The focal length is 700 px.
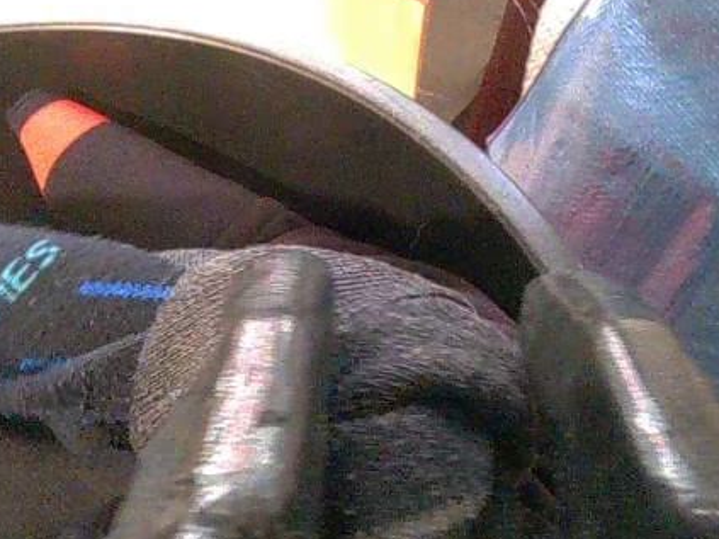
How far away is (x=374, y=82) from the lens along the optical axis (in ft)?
0.556

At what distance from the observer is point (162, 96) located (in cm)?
19.9

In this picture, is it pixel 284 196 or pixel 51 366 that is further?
pixel 284 196

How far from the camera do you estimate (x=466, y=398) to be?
93 mm

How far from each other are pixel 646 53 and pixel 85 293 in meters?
0.242

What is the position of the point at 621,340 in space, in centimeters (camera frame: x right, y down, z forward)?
(2.8, 0.8, 7.3)

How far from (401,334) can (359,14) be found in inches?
17.41

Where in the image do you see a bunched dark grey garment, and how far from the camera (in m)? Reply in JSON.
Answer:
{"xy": [400, 374], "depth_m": 0.091}

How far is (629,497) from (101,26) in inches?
7.09

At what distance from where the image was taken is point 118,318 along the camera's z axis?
13.0 centimetres

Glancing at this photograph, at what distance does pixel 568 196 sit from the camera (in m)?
0.353

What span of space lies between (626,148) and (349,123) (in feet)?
0.597

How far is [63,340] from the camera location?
133 millimetres

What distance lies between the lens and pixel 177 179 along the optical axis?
0.199 meters

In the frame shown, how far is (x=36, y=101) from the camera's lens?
0.207 metres

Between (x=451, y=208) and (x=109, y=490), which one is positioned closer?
(x=109, y=490)

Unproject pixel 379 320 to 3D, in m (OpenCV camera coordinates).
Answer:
(0.003, 0.007, 0.096)

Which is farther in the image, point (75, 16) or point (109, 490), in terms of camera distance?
point (75, 16)
